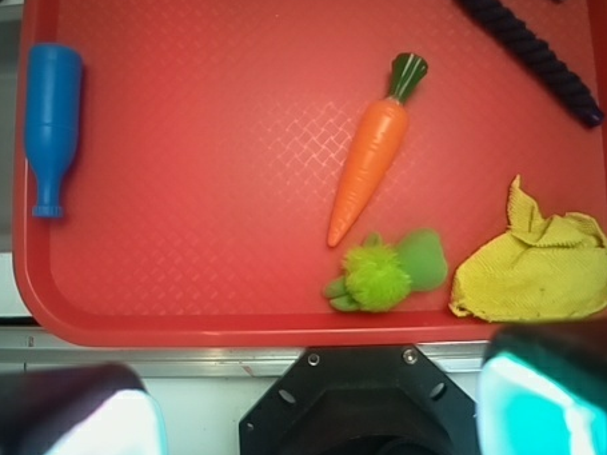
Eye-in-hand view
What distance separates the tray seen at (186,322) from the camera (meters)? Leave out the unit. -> 0.280
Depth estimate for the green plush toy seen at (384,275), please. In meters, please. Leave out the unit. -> 0.254
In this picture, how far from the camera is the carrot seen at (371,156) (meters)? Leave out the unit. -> 0.269
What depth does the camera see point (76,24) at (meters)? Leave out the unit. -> 0.305
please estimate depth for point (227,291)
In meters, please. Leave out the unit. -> 0.287
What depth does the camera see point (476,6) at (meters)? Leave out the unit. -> 0.285
